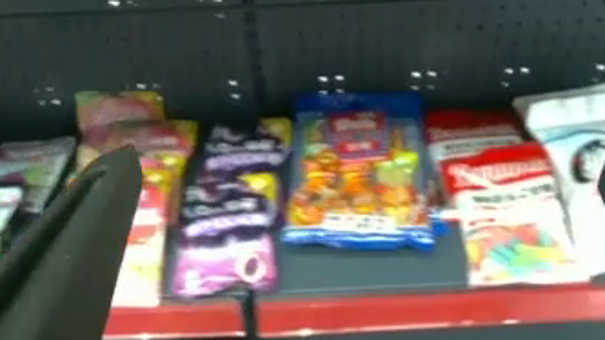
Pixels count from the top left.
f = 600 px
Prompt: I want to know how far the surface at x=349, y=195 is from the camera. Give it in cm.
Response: About 66.6 cm

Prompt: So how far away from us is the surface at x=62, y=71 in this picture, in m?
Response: About 0.763 m

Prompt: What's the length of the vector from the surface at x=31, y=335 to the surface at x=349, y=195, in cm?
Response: About 59.3 cm

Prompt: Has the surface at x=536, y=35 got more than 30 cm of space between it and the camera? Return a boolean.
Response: True

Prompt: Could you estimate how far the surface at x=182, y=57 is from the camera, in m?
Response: About 0.749 m

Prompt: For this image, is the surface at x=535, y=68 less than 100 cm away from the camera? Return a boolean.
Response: True

